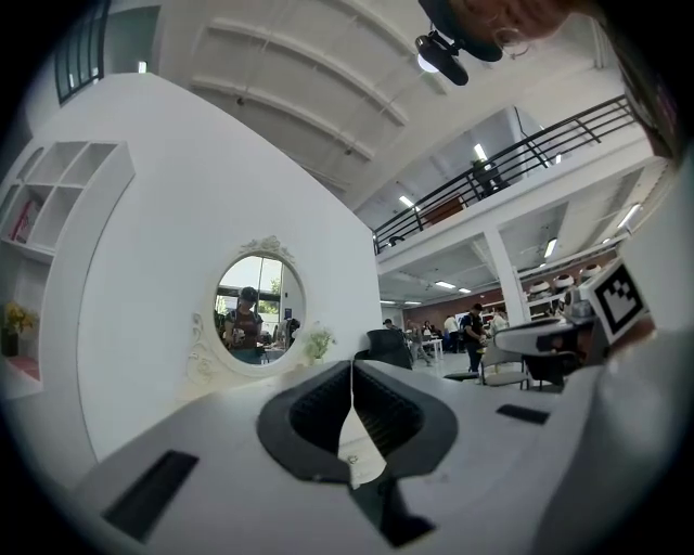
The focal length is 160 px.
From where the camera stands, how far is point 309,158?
4216 millimetres

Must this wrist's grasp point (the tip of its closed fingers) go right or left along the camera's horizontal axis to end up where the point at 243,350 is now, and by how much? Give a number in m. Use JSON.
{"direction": "left", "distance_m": 0.486}

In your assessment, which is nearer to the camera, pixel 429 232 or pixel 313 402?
pixel 313 402

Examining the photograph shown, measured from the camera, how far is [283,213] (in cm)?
97.1

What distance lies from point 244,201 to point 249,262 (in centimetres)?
39.2

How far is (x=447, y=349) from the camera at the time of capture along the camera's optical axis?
5.31 m

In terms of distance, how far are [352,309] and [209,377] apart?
0.89 m

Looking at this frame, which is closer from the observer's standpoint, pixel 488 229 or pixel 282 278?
pixel 282 278

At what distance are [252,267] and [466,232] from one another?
116.47 inches

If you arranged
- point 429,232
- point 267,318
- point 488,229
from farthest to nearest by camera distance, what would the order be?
point 429,232, point 488,229, point 267,318

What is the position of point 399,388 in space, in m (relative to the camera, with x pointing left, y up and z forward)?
(-0.024, -0.053, 0.067)

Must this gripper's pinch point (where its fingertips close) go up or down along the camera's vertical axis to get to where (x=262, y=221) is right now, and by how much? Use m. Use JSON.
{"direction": "up", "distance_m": 0.383}

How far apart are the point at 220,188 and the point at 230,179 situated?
0.320 feet

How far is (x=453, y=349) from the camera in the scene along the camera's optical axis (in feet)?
16.79

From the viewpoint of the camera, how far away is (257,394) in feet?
0.20

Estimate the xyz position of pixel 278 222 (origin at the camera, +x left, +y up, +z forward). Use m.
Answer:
(0.430, 0.338, 0.926)

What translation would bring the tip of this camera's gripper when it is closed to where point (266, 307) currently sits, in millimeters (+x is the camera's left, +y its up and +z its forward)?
(421, -95, 654)

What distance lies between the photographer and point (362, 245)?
1394mm

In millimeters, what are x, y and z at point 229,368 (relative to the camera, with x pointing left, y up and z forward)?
(513, -390, 559)

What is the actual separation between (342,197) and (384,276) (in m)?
3.45

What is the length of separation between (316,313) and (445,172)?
18.659 ft

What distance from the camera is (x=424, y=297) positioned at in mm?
5879

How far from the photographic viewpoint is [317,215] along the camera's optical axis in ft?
3.79

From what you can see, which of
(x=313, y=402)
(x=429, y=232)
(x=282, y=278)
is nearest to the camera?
(x=313, y=402)

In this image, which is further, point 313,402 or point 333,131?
point 333,131

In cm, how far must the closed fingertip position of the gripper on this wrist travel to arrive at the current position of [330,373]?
3.0

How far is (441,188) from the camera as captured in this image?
9.389ft
